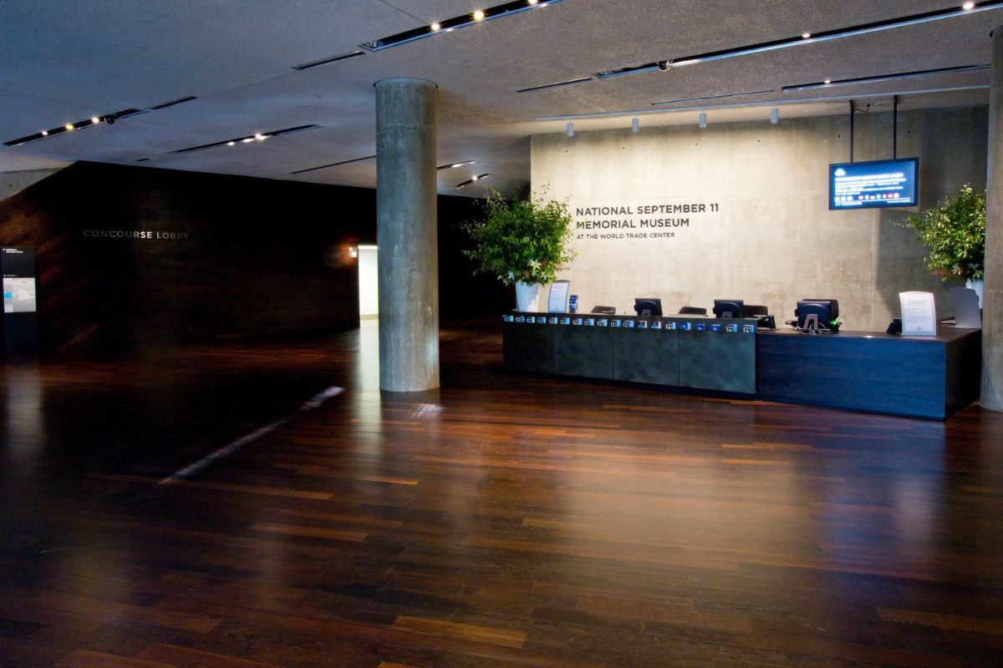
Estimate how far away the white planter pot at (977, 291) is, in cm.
835.2
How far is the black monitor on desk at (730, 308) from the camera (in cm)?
789.1
